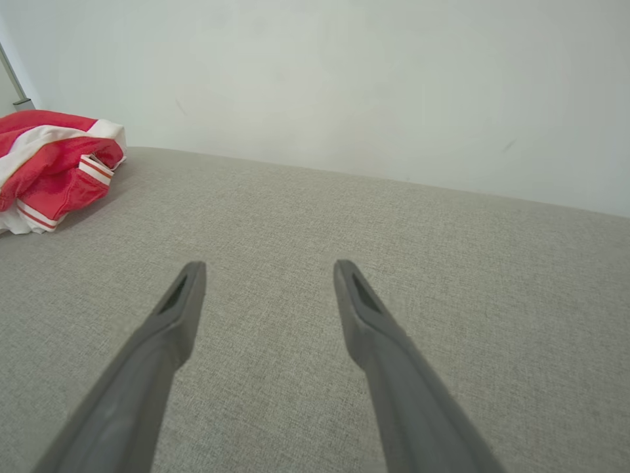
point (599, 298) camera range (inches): 8.5
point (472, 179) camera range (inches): 18.9
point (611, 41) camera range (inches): 13.7
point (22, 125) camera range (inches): 11.7
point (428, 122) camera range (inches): 18.1
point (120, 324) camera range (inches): 7.8
